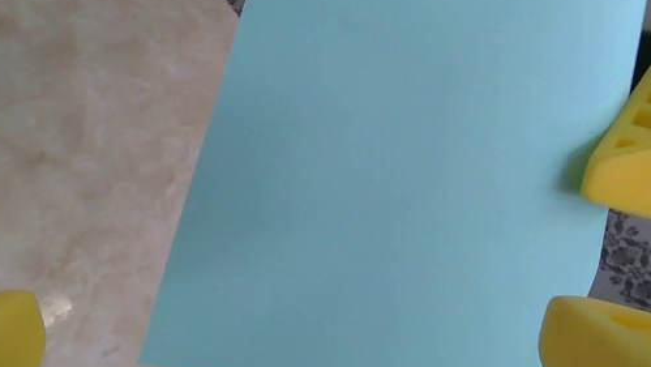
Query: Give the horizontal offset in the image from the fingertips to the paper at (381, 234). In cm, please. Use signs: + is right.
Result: +2.4
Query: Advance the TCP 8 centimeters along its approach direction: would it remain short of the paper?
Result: no
